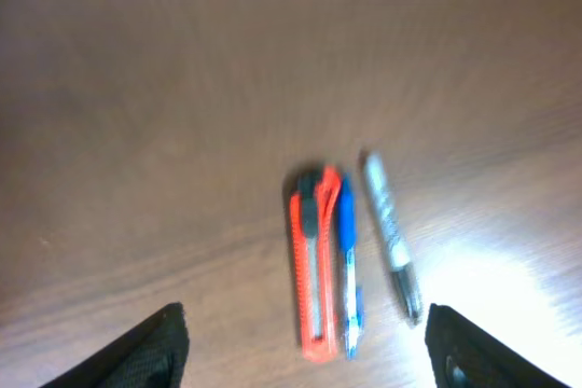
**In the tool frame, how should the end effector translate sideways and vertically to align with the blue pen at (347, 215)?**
The alignment correction needed for the blue pen at (347, 215) in the end effector's frame is 0.027m to the right and 0.052m down.

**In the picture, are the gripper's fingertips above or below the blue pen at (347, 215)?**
The gripper's fingertips appear below the blue pen at (347, 215) in the picture.

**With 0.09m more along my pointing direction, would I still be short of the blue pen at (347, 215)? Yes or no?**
Yes

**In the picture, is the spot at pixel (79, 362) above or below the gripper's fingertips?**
The spot at pixel (79, 362) appears below the gripper's fingertips in the picture.

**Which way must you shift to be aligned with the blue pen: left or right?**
With the gripper as reference, the blue pen sits to the right.

